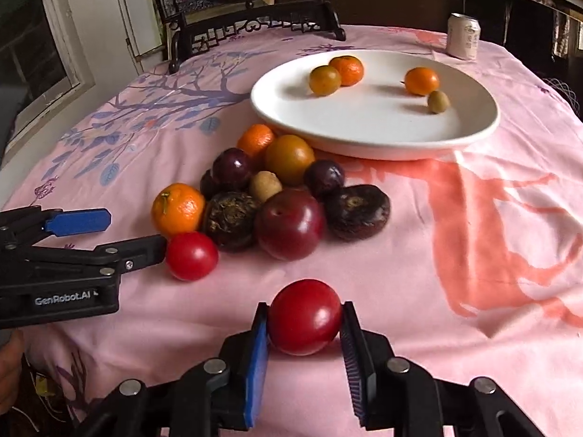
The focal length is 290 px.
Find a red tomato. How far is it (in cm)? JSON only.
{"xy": [305, 316], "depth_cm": 10.6}
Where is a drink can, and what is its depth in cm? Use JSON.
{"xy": [465, 28], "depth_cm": 37.0}
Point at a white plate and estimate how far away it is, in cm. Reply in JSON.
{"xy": [373, 120], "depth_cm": 26.0}
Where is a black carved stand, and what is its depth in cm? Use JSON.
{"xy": [192, 39], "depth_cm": 52.0}
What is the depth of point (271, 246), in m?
0.155
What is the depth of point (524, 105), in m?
0.284
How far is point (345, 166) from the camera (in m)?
0.225
